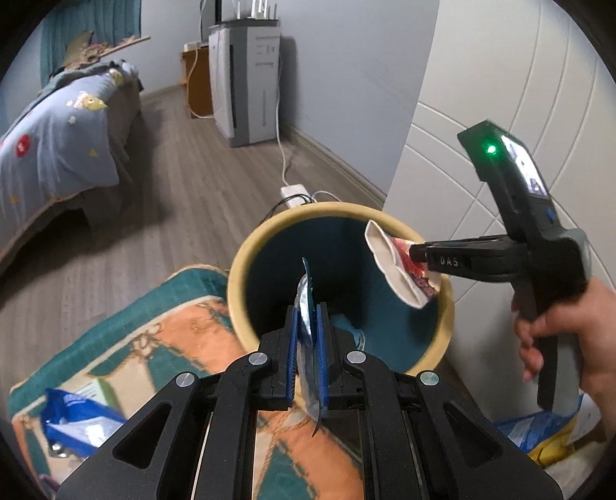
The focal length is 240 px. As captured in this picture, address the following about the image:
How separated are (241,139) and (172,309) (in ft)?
3.10

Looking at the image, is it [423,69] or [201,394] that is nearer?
[201,394]

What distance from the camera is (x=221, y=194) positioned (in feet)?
2.45

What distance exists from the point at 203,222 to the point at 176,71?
2.80 metres

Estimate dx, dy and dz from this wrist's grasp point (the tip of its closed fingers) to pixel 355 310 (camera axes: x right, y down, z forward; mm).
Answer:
(94, 80, 330)

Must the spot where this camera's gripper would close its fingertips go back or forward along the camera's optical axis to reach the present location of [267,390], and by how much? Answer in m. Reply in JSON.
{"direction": "back", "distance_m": 0.065}

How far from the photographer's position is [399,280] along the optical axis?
0.642 ft

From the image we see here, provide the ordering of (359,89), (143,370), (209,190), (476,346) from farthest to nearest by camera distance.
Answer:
(209,190)
(359,89)
(476,346)
(143,370)

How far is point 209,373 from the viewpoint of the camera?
7.71 inches

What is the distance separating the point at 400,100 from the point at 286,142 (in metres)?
0.65

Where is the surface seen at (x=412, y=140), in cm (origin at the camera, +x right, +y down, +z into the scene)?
(18.6, -20.3, 36.2)

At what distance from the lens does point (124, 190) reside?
0.65 metres

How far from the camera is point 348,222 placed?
336 millimetres

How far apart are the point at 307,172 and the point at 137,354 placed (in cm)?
80.5

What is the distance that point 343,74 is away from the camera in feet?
1.93

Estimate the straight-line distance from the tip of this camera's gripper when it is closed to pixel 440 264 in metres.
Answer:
0.10

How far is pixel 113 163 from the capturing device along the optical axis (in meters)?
0.49

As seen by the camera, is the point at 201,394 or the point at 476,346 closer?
the point at 201,394

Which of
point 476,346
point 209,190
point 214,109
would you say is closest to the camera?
point 476,346

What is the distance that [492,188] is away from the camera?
10.7 centimetres

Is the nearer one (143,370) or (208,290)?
(143,370)

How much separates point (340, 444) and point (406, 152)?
1.493ft

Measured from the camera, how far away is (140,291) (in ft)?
1.61

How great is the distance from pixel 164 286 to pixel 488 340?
1.736 feet

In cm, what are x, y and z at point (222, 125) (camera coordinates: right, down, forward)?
(-42.3, -63.2, 98.7)

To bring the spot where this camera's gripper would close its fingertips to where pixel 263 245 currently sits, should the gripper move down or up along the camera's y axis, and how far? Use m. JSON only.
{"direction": "up", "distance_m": 0.045}

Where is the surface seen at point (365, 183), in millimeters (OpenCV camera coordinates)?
(181, -228, 729)
